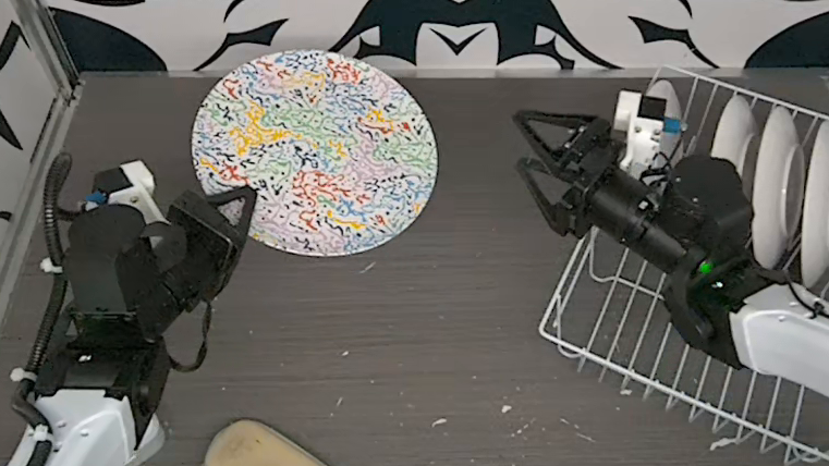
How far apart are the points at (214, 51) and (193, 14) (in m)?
0.074
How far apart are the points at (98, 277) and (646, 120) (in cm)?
50.6
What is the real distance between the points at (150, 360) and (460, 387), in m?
0.411
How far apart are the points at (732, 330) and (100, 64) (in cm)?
100.4
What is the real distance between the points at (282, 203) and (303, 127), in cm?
9.6
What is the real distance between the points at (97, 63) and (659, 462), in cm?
96.9
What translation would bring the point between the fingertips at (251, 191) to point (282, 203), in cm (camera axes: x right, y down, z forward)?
3.1, 1.2, 0.3
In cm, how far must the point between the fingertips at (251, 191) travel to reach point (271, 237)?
5.6
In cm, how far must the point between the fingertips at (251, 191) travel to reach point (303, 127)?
9.8
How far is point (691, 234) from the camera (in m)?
0.675
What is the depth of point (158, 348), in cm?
63.6
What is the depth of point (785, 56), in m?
1.265
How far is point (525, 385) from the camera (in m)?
0.928
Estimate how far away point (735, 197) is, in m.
0.651
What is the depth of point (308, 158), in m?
0.861
